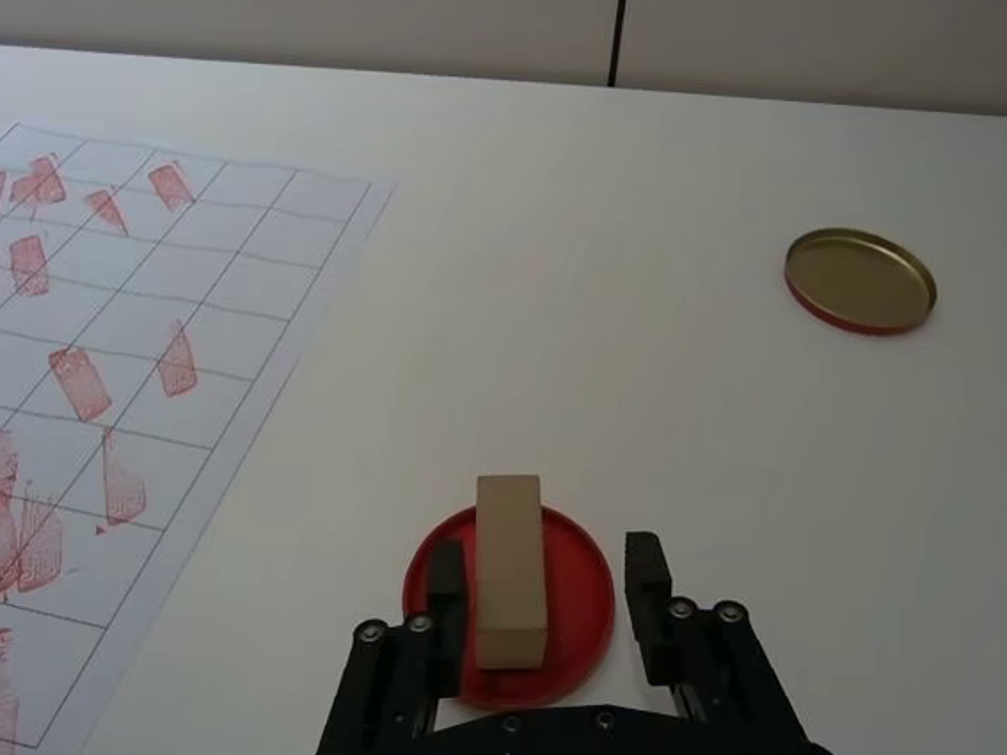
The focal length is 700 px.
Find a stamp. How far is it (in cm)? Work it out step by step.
Position in the image: (510, 571)
Endpoints: (510, 475), (510, 668)
Apparent size = 668 - 475 = 193 px
Physical size ≈ 5.5 cm
Distance = focal length × physical size / apparent size = 700 × 5.5 / 193 = 19.9 cm
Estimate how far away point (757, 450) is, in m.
0.266
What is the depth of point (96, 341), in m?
0.283
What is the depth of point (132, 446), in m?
0.254
